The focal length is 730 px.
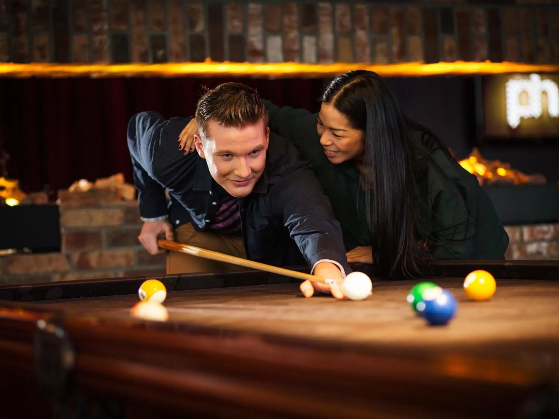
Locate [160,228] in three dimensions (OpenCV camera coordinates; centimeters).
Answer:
(-49, 8, 296)

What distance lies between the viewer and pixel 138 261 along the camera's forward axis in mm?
3866

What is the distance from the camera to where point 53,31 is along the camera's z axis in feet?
12.0

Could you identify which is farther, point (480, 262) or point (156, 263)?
point (156, 263)

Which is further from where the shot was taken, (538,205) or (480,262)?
(538,205)

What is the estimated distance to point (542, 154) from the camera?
6083 millimetres

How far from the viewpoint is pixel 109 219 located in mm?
3822

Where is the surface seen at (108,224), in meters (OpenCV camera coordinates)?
(-0.91, 0.08, 3.82)

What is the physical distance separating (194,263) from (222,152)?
80 centimetres

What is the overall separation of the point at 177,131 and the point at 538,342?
1.85m

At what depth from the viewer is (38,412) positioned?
149 cm

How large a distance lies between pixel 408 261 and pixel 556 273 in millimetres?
449

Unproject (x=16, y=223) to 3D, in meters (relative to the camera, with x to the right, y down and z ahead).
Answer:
(-1.32, 0.07, 3.61)

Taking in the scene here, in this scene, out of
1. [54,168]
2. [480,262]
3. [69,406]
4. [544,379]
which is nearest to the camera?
[544,379]

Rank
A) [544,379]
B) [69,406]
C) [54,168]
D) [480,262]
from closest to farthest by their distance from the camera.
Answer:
[544,379]
[69,406]
[480,262]
[54,168]

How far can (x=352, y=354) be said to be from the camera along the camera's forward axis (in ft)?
2.79

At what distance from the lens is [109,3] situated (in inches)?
147

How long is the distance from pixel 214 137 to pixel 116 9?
1894 millimetres

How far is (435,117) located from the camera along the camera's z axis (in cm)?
577

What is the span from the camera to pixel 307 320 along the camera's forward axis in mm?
1357

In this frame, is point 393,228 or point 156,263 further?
point 156,263

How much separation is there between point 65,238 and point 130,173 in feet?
5.72

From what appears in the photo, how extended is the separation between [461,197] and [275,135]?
2.20 feet
